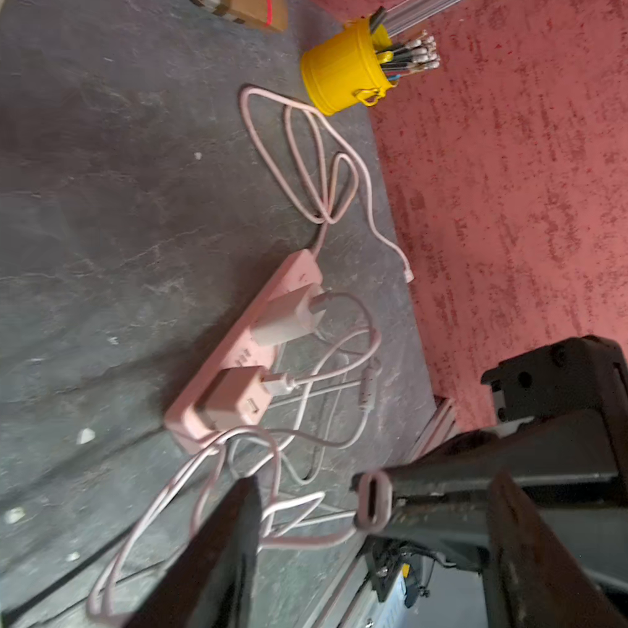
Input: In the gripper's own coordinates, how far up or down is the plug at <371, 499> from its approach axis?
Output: Down 0.8 inches
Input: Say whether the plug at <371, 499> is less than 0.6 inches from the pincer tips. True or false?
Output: False
